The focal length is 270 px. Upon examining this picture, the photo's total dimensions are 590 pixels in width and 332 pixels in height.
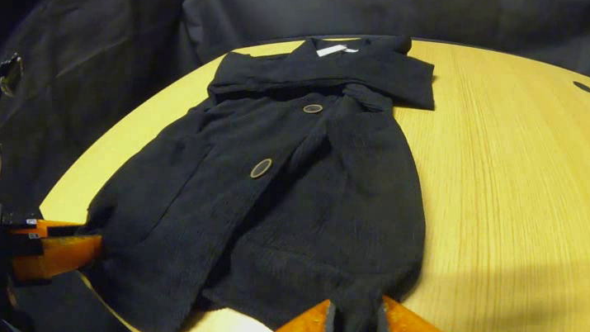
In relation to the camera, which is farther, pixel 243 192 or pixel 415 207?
pixel 243 192

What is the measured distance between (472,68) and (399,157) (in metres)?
0.339

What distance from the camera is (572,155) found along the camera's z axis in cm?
16.8

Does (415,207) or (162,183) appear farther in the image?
(162,183)

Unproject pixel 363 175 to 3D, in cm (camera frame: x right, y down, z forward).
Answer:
(4.8, 0.7, 18.6)

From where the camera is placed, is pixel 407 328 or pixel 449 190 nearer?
pixel 407 328

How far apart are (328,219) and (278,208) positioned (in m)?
0.036

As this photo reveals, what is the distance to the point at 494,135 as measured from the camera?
0.703ft

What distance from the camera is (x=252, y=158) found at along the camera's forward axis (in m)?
0.231

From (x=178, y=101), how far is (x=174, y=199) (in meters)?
0.317

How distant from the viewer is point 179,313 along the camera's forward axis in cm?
13.6

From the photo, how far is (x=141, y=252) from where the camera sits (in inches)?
6.94

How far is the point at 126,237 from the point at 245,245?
12.5 centimetres

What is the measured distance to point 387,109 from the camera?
0.257 meters

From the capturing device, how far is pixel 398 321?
0.092 metres

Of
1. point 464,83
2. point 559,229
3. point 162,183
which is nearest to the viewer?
point 559,229

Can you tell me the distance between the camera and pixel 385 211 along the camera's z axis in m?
0.160

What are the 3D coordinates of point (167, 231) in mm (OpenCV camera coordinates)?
(-100, 51, 188)

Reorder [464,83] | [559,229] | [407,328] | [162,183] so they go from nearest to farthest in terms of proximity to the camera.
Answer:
[407,328], [559,229], [162,183], [464,83]

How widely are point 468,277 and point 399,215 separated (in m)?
0.061

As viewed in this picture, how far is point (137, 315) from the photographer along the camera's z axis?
139 millimetres

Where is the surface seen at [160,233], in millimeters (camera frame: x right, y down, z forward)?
(-109, 53, 191)

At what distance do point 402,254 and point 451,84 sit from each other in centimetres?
30.1
